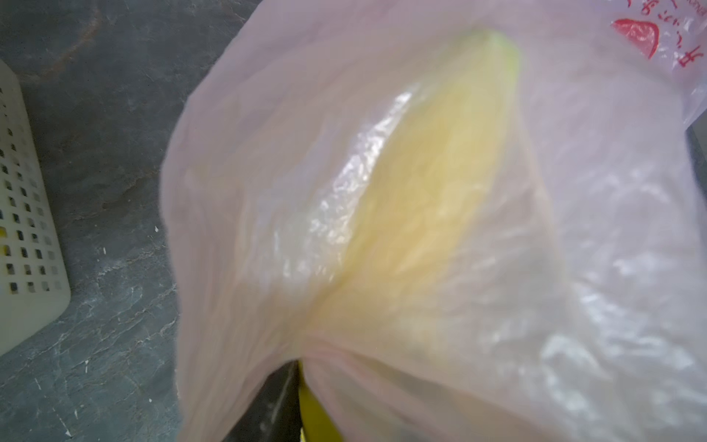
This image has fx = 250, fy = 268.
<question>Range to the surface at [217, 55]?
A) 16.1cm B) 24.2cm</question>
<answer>B) 24.2cm</answer>
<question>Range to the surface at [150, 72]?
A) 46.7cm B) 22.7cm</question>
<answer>B) 22.7cm</answer>
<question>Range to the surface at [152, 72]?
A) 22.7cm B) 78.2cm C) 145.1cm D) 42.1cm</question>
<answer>A) 22.7cm</answer>
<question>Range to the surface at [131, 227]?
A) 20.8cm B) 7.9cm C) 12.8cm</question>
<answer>A) 20.8cm</answer>
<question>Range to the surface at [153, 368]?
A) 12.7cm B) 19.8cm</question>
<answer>B) 19.8cm</answer>
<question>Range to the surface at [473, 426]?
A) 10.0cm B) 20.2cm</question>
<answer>B) 20.2cm</answer>
